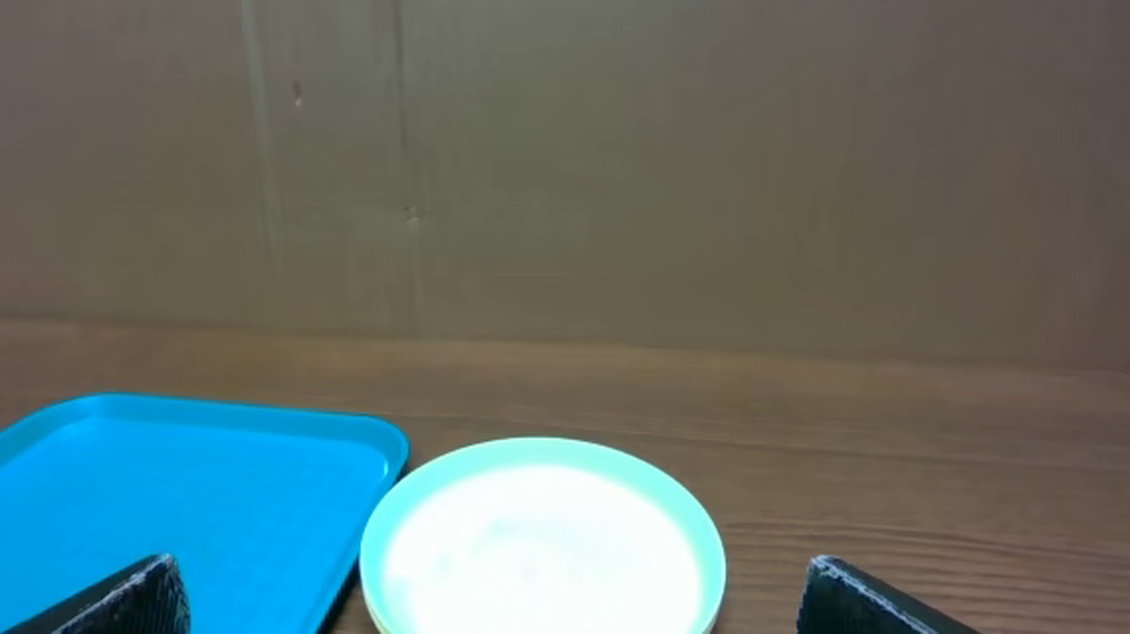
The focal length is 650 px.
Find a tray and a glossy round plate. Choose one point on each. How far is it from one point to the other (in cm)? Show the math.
Tray: pixel (123, 478), depth ≈ 43.4 cm
Glossy round plate: pixel (542, 563), depth ≈ 34.3 cm
Offset in the image plane ≈ 27.8 cm
Depth offset = 43.4 - 34.3 = 9.1 cm
Straight-line distance = √(offset in the image plane² + depth offset²) = √(27.8² + 9.1²) = 29.3 cm
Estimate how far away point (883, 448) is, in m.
0.457
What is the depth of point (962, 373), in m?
0.563
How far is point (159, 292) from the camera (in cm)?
69.1
